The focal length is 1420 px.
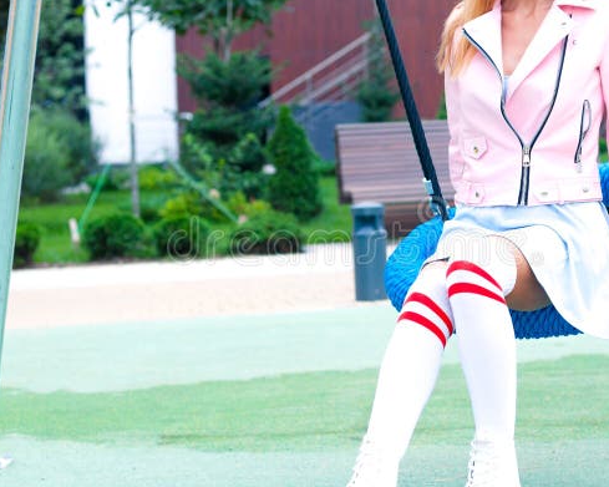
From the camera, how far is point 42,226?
43.4 feet

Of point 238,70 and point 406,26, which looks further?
point 406,26

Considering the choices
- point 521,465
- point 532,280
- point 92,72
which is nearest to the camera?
point 532,280

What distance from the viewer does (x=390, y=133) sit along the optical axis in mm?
11529

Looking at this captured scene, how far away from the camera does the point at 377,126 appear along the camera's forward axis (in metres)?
11.6

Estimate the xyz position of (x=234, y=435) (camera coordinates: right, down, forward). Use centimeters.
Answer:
(-20, 55, 413)

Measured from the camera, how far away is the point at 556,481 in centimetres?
333

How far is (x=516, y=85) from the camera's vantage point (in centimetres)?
282

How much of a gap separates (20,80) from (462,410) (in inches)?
67.1

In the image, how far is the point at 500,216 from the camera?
2818 millimetres

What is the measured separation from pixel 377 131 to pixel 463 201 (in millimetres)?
8684

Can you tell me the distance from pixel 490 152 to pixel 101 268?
7.71 metres

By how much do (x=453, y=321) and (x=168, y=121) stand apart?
19.1 m

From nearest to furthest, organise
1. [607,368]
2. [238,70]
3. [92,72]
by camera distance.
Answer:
[607,368] → [238,70] → [92,72]

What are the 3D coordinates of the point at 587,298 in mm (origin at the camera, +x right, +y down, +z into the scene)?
(547, 106, 2739)

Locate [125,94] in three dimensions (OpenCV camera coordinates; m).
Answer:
(-2.65, -2.21, 21.10)

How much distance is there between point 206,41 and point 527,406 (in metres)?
17.4

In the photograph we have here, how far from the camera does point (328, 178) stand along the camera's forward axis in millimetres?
18306

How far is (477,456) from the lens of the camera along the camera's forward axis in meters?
2.60

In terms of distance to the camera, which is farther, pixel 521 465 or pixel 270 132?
pixel 270 132

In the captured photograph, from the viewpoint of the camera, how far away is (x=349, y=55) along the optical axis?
2241cm

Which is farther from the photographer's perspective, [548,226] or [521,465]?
[521,465]

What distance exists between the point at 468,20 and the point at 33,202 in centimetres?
1279
